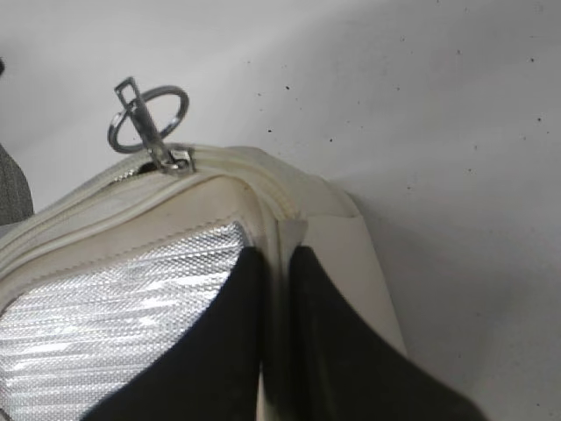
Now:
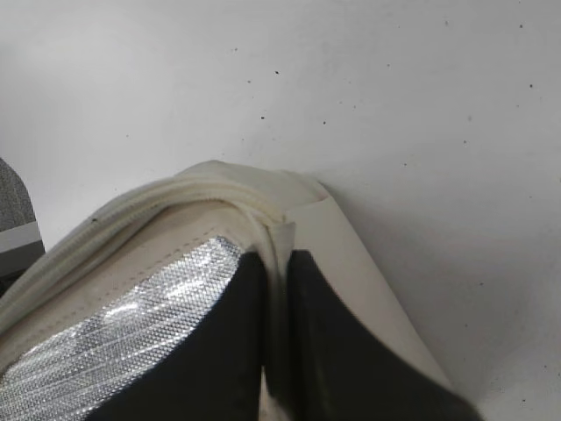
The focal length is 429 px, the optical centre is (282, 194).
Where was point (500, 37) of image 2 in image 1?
[510, 69]
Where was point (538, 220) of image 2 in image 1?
[539, 253]
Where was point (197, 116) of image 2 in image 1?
[205, 123]
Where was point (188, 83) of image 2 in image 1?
[198, 91]
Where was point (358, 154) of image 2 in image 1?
[362, 174]
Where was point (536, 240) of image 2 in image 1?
[535, 274]
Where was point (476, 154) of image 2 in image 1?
[480, 183]
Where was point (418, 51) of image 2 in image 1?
[429, 77]
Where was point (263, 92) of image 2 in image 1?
[272, 105]
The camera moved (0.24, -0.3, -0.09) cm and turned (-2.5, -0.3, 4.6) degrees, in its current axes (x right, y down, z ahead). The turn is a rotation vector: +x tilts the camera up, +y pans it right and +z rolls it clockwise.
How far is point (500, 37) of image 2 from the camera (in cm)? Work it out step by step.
Same point in image 1: (510, 69)
Lens distortion: small
Corrected for the turn = (510, 69) rotated by (2.5, 0.3, -4.6) degrees = (505, 30)
Shift in y = 30 − 37 = -7 px, too small to triangulate
Depth ≈ 21.4 cm
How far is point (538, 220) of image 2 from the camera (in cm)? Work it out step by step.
Same point in image 1: (539, 253)
Lens distortion: small
Corrected for the turn = (539, 253) rotated by (2.5, 0.3, -4.6) degrees = (544, 213)
Shift in y = 213 − 220 = -7 px, too small to triangulate
Depth ≈ 21.1 cm
